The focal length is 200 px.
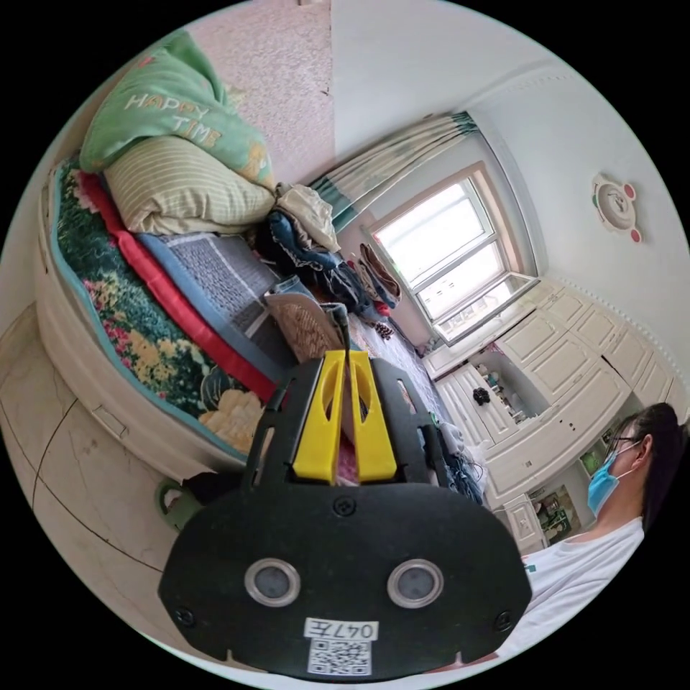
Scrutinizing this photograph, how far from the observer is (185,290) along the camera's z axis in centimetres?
29.3

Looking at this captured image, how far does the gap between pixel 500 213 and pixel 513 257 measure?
3.043 feet

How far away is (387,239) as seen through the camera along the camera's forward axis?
10.215 ft

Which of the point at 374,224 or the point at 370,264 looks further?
the point at 374,224

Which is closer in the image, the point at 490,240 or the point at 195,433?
the point at 195,433

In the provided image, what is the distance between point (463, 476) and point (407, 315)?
2718 millimetres

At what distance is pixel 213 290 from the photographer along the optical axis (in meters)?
0.370

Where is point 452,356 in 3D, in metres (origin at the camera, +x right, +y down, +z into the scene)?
(1.763, 0.088, 3.110)

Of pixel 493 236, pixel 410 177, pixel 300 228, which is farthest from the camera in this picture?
pixel 493 236

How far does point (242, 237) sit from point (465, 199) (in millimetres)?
4030

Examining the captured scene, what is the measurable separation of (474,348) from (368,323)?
2.240m

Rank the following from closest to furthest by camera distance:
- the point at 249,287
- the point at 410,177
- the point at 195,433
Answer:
1. the point at 195,433
2. the point at 249,287
3. the point at 410,177

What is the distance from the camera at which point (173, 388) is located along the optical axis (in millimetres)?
241

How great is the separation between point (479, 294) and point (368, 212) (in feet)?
8.527

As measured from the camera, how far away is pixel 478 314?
325.6 centimetres

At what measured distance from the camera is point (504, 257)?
309.2 centimetres

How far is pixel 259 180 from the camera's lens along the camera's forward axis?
0.507m

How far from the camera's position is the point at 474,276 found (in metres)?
3.406

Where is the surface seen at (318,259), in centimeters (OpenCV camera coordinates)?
(-10.9, -35.7, 74.7)

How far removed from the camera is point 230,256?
1.592 feet

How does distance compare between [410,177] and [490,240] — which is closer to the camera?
[410,177]

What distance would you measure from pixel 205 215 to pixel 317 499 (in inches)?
22.94

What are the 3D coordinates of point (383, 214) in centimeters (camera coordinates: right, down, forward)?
(55.4, -204.0, 261.4)
